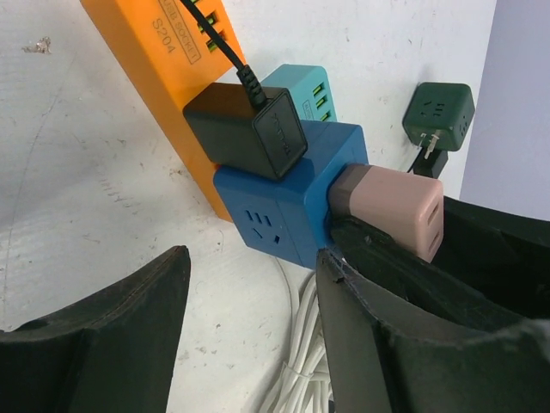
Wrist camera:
Q: Which is at a greater distance from the camera, point (x=146, y=260) or point (x=315, y=253)?
A: point (x=146, y=260)
Q: Need to know the nearer one: the orange power strip seen at (x=151, y=69) or point (x=530, y=58).
A: the orange power strip seen at (x=151, y=69)
Q: Please report the distance between the lens and point (x=22, y=216). A rough figure will do.
A: 16 centimeters
Q: Depth of point (x=165, y=349) from the viewer? A rough figure will do.
A: 11 centimeters
Q: The plug seen at (x=280, y=206) — depth? A rough figure will do.
A: 17 centimeters
Q: What's the distance to point (x=87, y=70) from the camera position? A rough figure will do.
A: 17 centimeters
Q: Let me know the depth of point (x=360, y=343). A rough figure will do.
A: 8 centimeters
Q: Please compute the straight-line distance between point (x=22, y=216) and the orange power strip seen at (x=151, y=69). A rough figure will do.
A: 9 centimeters
